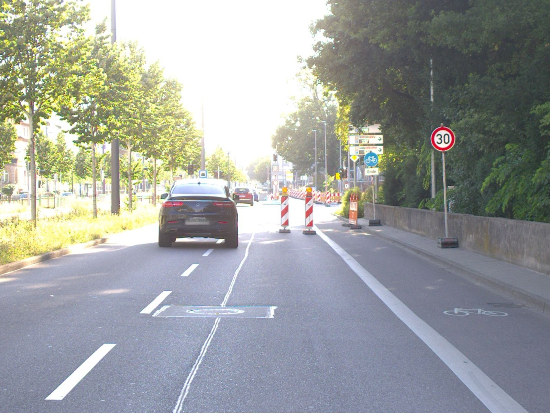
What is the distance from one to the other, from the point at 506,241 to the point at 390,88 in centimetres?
2171

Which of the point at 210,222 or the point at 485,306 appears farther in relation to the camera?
the point at 210,222

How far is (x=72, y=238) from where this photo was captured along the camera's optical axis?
92.0 ft

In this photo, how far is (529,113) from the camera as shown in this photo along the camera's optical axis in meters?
24.6

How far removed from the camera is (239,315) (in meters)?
14.3

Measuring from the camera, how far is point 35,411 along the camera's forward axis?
26.4 ft

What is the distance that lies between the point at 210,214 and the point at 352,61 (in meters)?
14.4

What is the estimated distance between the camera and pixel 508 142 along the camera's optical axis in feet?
96.6

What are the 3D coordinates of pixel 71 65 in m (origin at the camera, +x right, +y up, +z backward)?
(-5.10, 3.50, -29.43)

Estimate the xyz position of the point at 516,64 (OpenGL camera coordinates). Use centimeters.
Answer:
(600, 349, -2924)

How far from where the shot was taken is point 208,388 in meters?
9.06

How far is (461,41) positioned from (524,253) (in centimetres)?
696

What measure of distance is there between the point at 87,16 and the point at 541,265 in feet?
47.9

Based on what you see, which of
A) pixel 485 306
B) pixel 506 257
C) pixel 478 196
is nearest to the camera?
pixel 485 306

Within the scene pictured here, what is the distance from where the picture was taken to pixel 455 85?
3372cm

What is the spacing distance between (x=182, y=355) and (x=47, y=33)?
65.8 ft

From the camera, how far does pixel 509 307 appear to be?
15.9 metres

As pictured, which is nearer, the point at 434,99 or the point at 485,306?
the point at 485,306

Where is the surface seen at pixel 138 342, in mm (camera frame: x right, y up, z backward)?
(-1347, -1338, -11650)

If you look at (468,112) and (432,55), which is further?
(432,55)

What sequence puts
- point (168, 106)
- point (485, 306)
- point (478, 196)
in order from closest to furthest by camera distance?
point (485, 306), point (478, 196), point (168, 106)

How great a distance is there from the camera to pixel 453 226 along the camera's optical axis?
31.1 metres

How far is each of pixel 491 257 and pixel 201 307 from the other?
10.7 m
